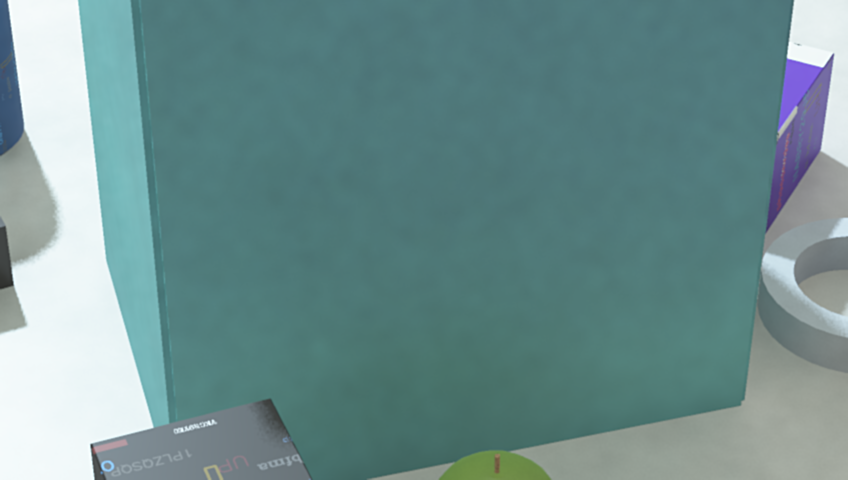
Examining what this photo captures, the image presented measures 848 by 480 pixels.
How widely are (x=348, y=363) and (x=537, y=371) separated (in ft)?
0.331

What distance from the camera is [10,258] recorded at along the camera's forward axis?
3.855 ft

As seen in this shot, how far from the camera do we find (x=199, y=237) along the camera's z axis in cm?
94.3

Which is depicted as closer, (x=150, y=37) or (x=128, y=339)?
(x=150, y=37)

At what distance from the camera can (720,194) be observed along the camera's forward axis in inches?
40.01

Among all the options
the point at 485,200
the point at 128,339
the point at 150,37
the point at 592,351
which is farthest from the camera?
the point at 128,339

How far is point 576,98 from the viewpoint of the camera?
0.958 meters

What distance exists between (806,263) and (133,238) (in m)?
0.392

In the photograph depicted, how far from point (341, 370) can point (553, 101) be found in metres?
0.170

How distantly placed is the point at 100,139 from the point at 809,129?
0.426 m

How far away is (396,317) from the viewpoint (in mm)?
1003

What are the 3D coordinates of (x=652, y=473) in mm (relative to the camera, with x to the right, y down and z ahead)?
(116, 118, 1064)

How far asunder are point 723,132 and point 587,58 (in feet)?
0.291

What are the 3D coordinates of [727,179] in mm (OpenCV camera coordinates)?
(146, -29, 1012)

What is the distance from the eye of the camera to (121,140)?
1.002m

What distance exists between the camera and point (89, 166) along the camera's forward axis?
1282 mm

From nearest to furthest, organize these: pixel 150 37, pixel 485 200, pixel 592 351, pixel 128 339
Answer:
pixel 150 37, pixel 485 200, pixel 592 351, pixel 128 339

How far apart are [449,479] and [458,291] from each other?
0.090m

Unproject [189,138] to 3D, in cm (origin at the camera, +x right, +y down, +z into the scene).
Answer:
(-10.2, -4.4, 91.0)

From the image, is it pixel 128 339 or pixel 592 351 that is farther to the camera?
pixel 128 339

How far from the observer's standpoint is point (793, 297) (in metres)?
1.141

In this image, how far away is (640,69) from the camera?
958 millimetres
